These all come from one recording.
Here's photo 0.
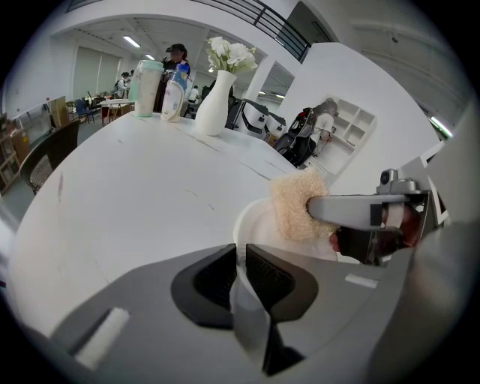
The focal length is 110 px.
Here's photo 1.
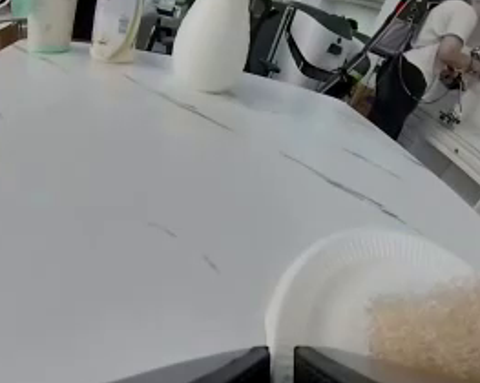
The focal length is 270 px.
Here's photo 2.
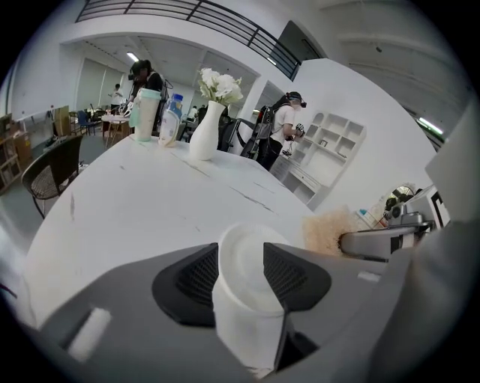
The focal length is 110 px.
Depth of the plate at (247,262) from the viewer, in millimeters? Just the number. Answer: 151
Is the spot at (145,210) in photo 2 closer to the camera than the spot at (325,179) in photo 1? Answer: Yep
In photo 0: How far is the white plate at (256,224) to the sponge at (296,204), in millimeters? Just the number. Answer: 55
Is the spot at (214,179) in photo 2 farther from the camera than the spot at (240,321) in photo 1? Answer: Yep
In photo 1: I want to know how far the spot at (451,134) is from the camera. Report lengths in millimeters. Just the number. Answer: 1418
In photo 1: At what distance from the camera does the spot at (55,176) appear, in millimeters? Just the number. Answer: 162
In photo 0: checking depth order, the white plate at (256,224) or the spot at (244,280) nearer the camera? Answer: spot at (244,280)
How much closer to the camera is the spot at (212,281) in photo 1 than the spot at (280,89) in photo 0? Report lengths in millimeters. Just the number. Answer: 3141
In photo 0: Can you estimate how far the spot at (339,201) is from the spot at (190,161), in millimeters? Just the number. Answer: 223
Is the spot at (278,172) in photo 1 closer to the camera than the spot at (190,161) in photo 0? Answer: Nope
